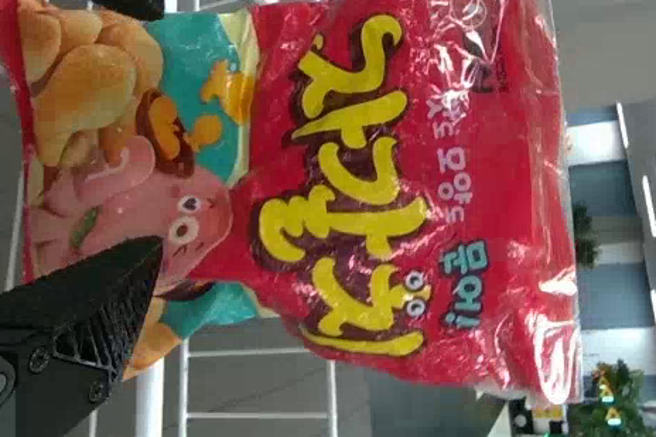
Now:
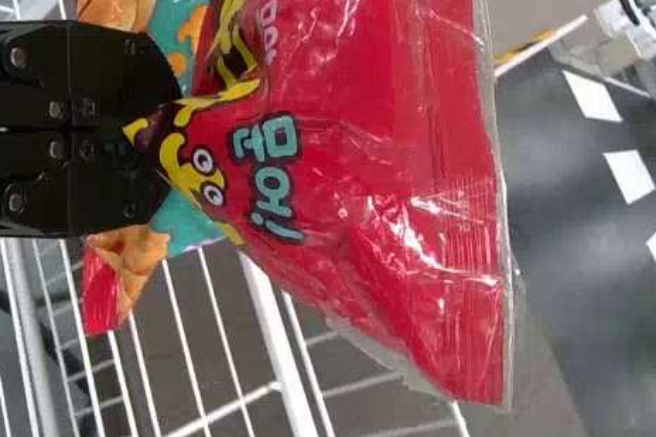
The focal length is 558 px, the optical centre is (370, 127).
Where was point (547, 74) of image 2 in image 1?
hidden
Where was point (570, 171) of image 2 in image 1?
hidden
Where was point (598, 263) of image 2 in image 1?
hidden
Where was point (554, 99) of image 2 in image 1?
hidden
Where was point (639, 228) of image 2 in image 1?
hidden
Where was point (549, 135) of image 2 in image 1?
hidden
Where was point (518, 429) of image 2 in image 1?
out of view
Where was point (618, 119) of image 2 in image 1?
hidden
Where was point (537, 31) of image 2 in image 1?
hidden
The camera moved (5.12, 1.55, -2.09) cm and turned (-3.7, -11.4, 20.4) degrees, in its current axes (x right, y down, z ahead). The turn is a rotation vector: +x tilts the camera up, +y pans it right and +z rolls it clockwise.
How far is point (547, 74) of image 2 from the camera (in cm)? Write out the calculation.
In image 1: hidden, so can't triangulate
Estimated depth ≈ 566.6 cm
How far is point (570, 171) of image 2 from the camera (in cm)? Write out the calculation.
In image 1: hidden, so can't triangulate
Estimated depth ≈ 470.7 cm
